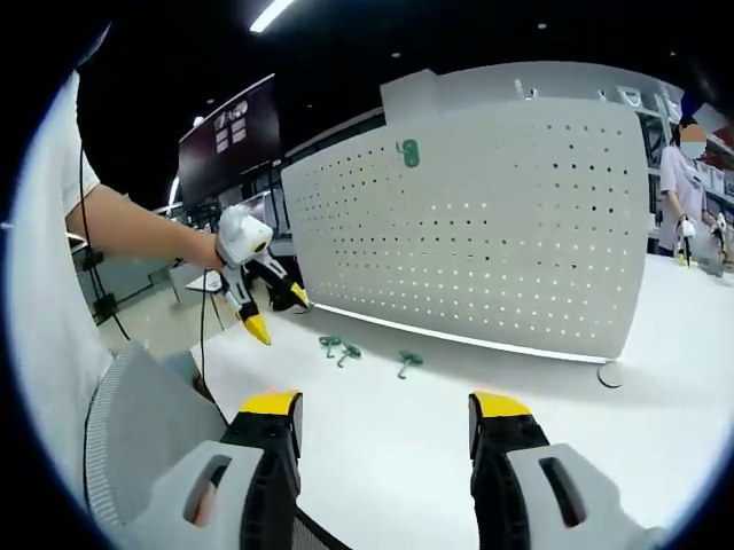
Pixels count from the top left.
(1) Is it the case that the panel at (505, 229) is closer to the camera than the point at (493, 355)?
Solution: yes
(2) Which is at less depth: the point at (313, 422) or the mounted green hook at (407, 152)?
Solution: That would be the point at (313, 422).
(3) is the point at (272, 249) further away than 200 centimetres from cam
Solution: yes
